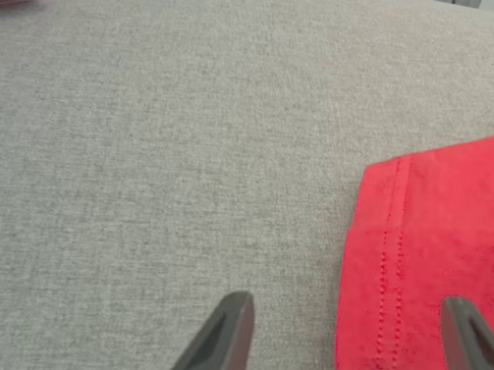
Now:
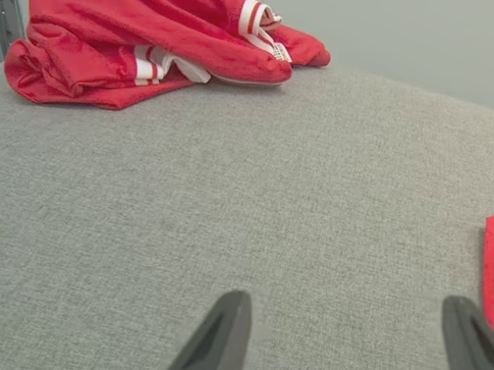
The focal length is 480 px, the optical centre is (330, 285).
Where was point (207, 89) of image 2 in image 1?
out of view
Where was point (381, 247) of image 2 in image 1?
[216, 263]
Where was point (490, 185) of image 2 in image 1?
[383, 107]
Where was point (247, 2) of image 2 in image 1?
out of view
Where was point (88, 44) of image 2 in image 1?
out of view
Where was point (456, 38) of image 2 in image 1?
out of view
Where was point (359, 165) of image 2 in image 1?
[171, 112]
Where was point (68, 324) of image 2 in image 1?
out of view
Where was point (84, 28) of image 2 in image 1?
out of view
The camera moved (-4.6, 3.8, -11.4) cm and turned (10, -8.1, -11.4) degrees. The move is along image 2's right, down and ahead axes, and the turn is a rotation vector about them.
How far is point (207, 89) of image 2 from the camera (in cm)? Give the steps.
Same point in image 1: out of view, so can't triangulate
Depth ≈ 37.5 cm
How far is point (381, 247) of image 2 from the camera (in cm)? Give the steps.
Same point in image 1: (216, 263)
Lens distortion: small
With the camera's turn undone = (216, 263) rotated by (-10, 8.1, 11.4) degrees = (283, 331)
Shift in x = 283 - 381 = -98 px
Pixels from centre = 283 - 330 = -47 px
Depth = (focal length × move right - pixels from centre × move ahead) / shift = (480 × (-4.6) - (-47) × (-11.4)) / (-98) = (-2208 - 535.8) / (-98) = -2743.8 / (-98) = 28.0 cm
